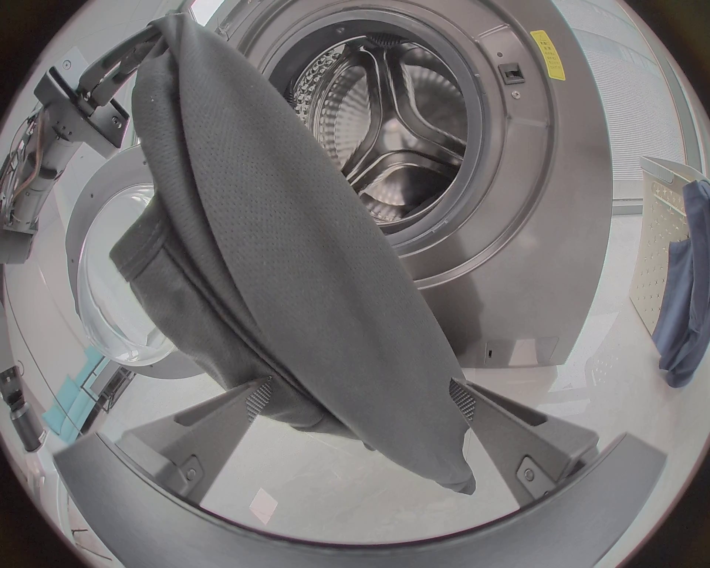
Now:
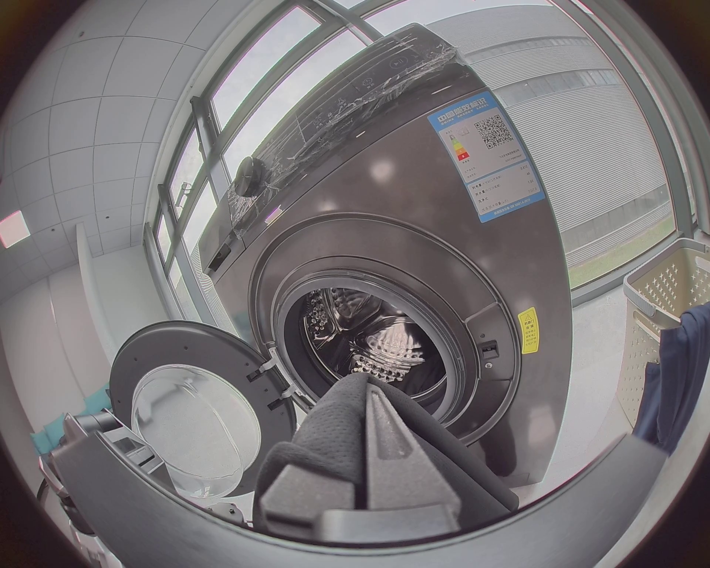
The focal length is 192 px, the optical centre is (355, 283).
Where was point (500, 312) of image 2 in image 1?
[512, 30]
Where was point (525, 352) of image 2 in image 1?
[552, 76]
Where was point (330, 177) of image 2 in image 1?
out of view
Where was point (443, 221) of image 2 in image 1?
out of view
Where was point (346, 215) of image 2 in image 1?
out of view
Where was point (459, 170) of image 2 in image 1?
out of view
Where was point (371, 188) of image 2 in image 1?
out of view
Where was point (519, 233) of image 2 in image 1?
out of view
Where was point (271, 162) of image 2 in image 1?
out of view
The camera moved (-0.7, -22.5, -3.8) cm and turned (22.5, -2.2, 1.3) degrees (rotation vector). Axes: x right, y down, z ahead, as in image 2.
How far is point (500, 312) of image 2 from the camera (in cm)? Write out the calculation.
In image 1: (512, 30)
Lens distortion: too large to triangulate
Depth by eye ≈ 16.4 cm
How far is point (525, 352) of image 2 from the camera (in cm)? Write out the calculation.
In image 1: (552, 76)
Lens distortion: too large to triangulate
Depth by eye ≈ 15.7 cm
